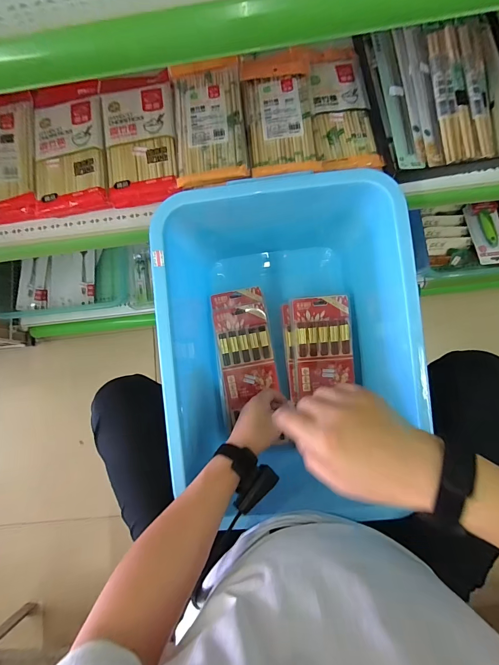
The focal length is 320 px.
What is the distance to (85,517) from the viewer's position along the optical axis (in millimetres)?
1250

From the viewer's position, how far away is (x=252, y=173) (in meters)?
0.528

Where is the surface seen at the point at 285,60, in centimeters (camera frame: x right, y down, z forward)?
(6.5, -48.5, 57.6)

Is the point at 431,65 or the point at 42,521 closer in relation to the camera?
the point at 431,65

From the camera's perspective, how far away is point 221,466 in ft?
1.367

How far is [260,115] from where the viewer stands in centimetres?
54.2

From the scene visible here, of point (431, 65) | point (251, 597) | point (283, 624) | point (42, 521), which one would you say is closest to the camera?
point (283, 624)

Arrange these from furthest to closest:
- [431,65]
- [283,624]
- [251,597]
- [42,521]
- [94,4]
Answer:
[42,521] → [431,65] → [94,4] → [251,597] → [283,624]

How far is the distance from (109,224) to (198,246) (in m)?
0.171

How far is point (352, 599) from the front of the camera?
275 millimetres

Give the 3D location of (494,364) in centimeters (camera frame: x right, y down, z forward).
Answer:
(37.0, 4.9, 48.9)

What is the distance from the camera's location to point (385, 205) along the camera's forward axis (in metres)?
0.471

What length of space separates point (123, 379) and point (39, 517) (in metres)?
1.005

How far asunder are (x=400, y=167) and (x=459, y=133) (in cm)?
10.3

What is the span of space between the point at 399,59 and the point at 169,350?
614 mm

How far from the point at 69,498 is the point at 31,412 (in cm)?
36.3

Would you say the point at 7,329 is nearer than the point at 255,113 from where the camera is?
No

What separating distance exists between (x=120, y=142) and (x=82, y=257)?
1.665 ft

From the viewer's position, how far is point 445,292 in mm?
1132

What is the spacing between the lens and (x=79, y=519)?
4.074 ft

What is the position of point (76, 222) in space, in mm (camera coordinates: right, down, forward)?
(-315, -200, 588)

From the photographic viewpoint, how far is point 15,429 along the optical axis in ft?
3.881

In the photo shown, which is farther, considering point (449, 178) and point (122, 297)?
point (122, 297)
